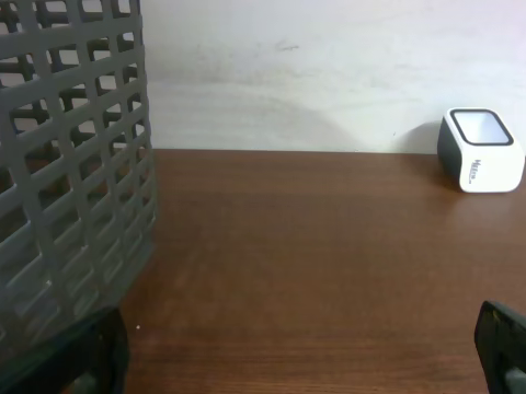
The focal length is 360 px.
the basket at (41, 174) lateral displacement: Left 0.142 metres.
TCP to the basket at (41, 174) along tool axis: 0.106 metres.
